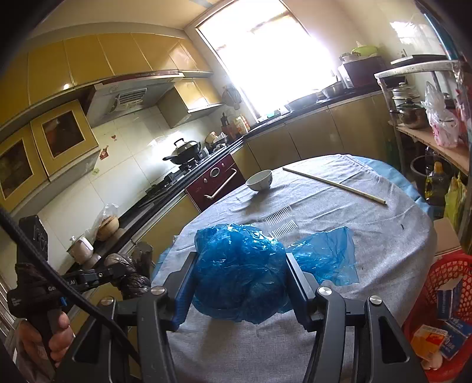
Question: gripper aperture needed for the white bowl?
Answer: Approximately 4.4 inches

Question: Find the depth of the white bowl.
Answer: Approximately 26.5 inches

